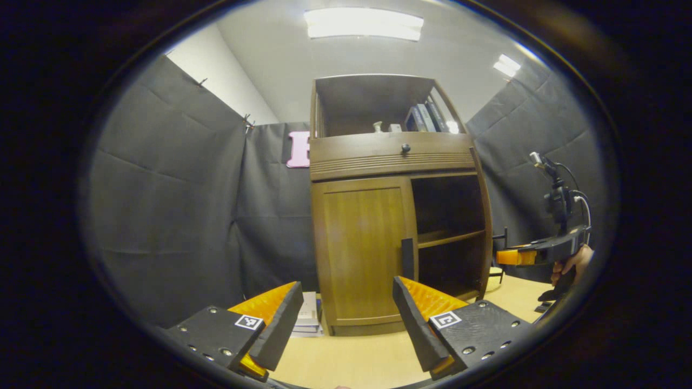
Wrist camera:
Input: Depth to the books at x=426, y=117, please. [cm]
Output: The books at x=426, y=117 are at a depth of 58.2 cm.
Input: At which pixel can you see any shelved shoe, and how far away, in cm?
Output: I don't see any shelved shoe in this image.
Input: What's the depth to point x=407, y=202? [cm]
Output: The distance between the camera and point x=407, y=202 comes out to 43.6 cm.
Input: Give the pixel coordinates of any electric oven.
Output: No electric oven in view, so I can't say.
